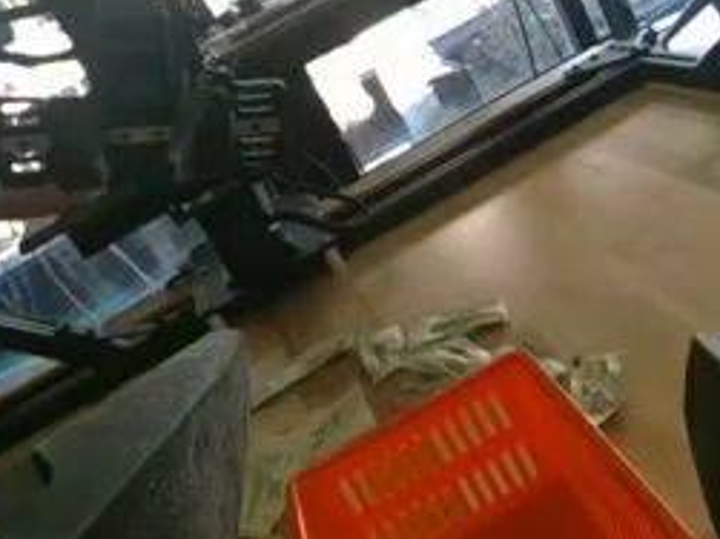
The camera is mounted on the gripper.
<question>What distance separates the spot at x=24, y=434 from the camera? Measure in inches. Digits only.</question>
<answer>31.1</answer>
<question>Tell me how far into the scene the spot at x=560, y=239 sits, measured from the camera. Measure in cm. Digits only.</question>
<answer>58.4</answer>
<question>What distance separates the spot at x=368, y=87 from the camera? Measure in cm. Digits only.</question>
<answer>288.7</answer>
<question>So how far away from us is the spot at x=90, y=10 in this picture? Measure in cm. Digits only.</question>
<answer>58.4</answer>
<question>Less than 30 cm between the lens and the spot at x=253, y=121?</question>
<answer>No.</answer>
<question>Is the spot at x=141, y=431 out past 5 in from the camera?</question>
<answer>No.</answer>
